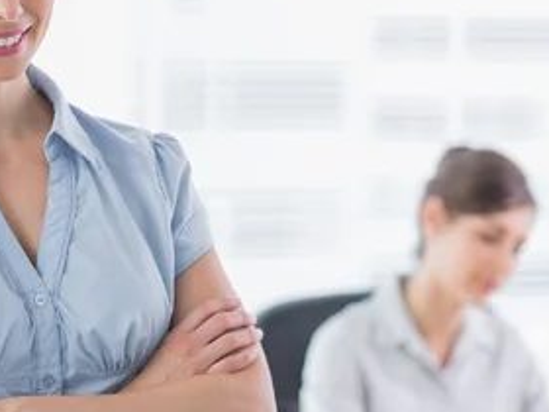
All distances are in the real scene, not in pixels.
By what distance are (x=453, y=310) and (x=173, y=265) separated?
2.90m

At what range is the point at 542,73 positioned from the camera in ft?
30.1

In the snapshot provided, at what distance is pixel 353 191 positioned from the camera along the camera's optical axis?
8.80 meters

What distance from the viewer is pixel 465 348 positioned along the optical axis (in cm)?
643

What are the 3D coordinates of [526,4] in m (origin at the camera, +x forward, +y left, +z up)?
(9.11, -0.76, 0.60)

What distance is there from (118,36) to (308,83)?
2.25ft

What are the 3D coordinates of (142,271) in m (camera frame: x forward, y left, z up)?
(3.36, 0.15, -0.07)

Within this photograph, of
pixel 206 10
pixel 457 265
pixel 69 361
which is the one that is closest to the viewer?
pixel 69 361

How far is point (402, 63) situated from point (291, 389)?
267 centimetres

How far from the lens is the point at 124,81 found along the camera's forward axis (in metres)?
8.26

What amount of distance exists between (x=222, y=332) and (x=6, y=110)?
1.16ft

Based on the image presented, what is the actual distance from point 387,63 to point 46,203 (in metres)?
5.47

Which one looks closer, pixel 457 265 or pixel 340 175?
pixel 457 265

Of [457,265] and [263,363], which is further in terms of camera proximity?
[457,265]

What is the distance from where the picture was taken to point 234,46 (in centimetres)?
851

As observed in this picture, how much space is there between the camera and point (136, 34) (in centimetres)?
833

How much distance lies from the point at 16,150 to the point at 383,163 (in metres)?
5.44

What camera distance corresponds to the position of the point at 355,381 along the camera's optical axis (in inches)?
240

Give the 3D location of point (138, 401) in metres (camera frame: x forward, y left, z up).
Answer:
(3.29, 0.15, -0.21)

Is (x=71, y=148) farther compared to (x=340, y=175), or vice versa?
(x=340, y=175)

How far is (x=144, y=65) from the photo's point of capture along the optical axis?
838 centimetres

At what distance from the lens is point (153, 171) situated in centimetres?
352

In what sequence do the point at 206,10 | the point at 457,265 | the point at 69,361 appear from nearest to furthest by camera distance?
the point at 69,361 → the point at 457,265 → the point at 206,10
